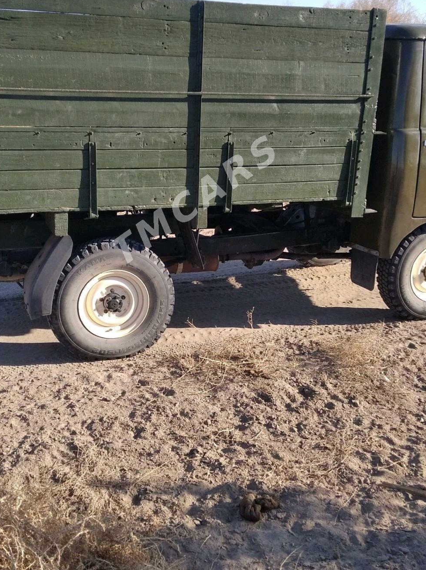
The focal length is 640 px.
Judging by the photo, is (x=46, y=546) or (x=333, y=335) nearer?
(x=46, y=546)

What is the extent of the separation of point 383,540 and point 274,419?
4.26ft

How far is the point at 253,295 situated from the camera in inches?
272

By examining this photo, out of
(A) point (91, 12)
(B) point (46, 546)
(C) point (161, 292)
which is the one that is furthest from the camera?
(C) point (161, 292)

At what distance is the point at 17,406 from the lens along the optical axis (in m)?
4.52

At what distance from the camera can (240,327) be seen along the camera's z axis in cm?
605

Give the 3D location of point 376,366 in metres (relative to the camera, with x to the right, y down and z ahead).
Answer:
(1.30, 0.65, 5.09)

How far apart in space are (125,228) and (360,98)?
2.24m

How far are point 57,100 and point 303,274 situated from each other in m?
4.03

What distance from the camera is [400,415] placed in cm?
442

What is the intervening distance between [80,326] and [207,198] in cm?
144

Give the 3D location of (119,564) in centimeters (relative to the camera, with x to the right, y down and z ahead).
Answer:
(-41, 122, 282)

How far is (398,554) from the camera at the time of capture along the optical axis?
121 inches

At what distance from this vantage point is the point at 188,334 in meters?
5.90

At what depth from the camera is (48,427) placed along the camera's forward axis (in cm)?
424

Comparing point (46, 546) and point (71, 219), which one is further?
point (71, 219)

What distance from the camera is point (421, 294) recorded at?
6198 millimetres

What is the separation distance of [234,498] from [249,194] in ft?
8.26

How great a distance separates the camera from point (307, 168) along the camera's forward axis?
5.30 m

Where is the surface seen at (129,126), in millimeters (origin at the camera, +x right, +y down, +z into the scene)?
(-618, -1183, 4726)

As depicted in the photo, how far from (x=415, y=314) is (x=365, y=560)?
347cm

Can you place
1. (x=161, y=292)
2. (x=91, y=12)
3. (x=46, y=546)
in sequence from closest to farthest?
1. (x=46, y=546)
2. (x=91, y=12)
3. (x=161, y=292)

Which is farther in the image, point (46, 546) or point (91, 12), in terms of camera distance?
point (91, 12)
